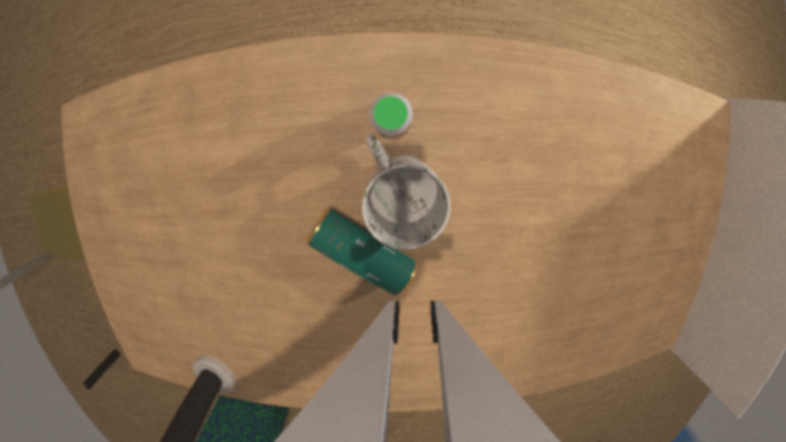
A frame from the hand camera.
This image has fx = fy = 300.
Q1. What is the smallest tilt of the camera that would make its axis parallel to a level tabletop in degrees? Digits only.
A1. 72

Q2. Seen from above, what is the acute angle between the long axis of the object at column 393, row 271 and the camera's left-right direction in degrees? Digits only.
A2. 34

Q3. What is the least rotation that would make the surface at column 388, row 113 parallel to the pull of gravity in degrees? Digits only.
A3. 90

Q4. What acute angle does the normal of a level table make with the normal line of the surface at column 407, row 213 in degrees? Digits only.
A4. 1

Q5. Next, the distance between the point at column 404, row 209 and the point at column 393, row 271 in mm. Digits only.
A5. 78

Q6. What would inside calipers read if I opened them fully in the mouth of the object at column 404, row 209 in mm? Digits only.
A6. 83

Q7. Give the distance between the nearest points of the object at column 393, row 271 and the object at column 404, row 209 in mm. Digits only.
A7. 19

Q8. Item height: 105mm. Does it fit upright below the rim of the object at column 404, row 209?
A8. No

